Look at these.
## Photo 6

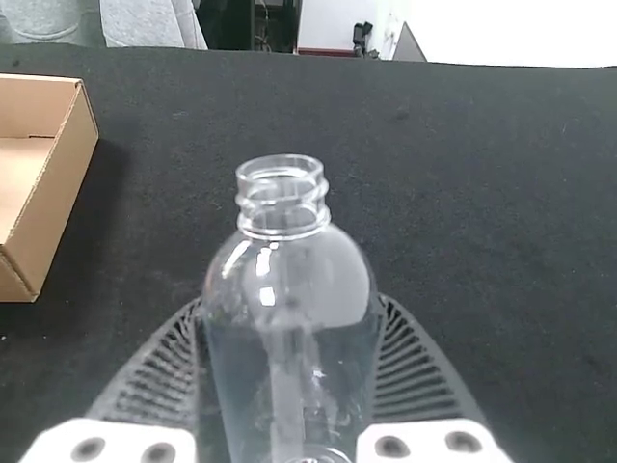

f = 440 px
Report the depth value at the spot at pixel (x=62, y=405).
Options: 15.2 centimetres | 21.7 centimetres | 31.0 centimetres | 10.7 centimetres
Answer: 21.7 centimetres
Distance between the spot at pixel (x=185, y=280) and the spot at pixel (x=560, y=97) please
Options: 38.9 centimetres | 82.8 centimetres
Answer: 38.9 centimetres
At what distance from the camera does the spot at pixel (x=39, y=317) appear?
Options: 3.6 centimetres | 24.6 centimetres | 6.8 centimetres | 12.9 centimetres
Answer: 24.6 centimetres
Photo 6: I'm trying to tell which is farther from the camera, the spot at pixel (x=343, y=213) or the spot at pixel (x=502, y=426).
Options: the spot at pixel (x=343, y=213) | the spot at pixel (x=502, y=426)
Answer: the spot at pixel (x=343, y=213)
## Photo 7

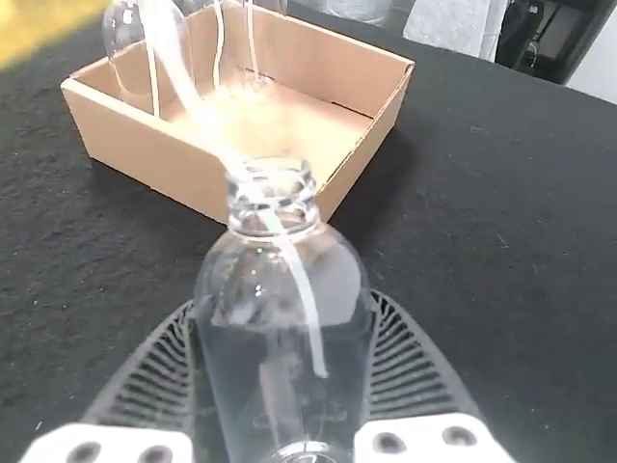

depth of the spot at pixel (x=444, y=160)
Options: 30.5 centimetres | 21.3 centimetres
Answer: 30.5 centimetres
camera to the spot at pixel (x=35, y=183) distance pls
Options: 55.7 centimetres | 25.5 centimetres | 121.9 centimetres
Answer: 25.5 centimetres
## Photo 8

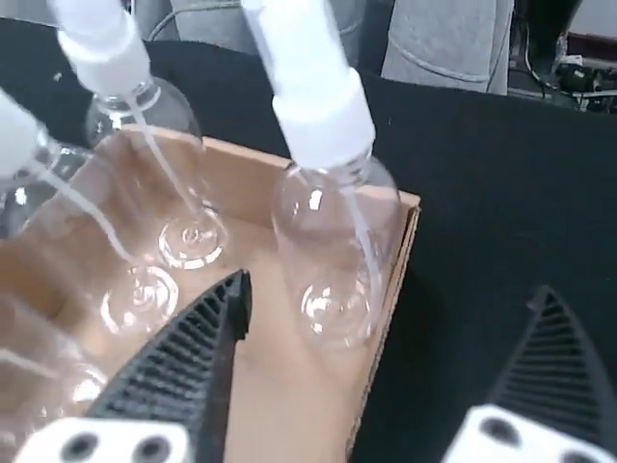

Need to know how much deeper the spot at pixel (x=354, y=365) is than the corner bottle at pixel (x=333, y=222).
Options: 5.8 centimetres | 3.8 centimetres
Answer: 5.8 centimetres
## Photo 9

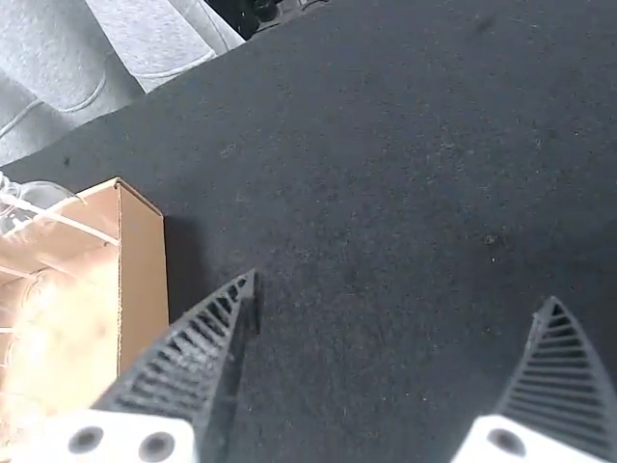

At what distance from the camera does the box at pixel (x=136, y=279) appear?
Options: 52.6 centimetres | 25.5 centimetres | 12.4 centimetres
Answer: 25.5 centimetres
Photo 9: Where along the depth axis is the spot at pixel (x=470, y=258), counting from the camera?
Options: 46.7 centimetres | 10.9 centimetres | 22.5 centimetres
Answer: 22.5 centimetres
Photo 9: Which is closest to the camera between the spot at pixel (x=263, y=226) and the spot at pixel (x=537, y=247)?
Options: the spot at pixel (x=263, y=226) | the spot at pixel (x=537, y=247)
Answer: the spot at pixel (x=537, y=247)
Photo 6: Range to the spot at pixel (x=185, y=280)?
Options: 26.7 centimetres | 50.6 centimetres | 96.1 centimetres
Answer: 26.7 centimetres
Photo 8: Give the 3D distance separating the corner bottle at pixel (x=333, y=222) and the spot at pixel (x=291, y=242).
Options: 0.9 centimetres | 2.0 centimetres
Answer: 2.0 centimetres
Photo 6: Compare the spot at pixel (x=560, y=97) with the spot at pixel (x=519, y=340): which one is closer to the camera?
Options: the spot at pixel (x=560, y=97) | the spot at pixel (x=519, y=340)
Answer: the spot at pixel (x=519, y=340)
